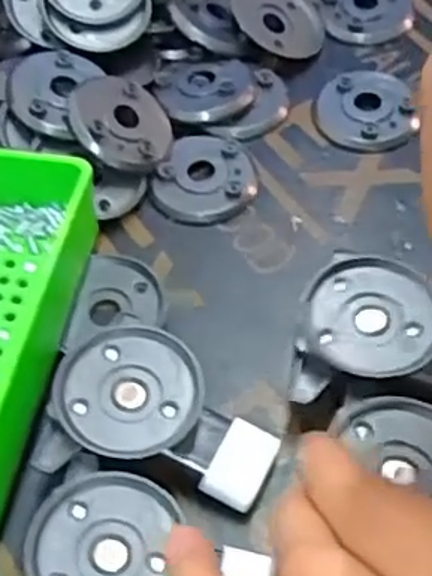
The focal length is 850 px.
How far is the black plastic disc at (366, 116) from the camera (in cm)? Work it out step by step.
Edge pixels: (313, 111), (416, 111)
True size: about 4.1 cm
Size in the image = 416 - 313 = 103 px
Distance from the camera = focal length * true size / size in the image = 850 * 4.1 / 103 = 33.8 cm
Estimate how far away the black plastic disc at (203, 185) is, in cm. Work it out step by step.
Edge pixels: (148, 184), (258, 184)
True size: about 4.2 cm
Size in the image = 258 - 148 = 110 px
Distance from the camera = focal length * true size / size in the image = 850 * 4.2 / 110 = 32.5 cm
